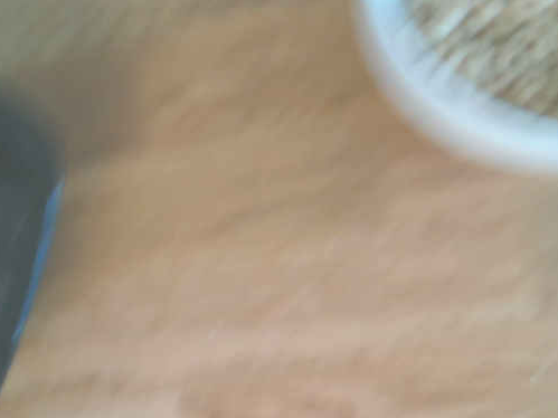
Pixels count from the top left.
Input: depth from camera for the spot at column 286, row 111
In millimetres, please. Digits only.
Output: 303
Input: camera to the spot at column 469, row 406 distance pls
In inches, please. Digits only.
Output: 10.8
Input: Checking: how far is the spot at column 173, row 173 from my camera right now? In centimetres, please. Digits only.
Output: 30.1
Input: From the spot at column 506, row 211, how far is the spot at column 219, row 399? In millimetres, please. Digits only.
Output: 144
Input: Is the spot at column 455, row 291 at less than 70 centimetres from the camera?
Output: Yes.
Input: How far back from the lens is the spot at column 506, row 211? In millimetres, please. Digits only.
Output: 288
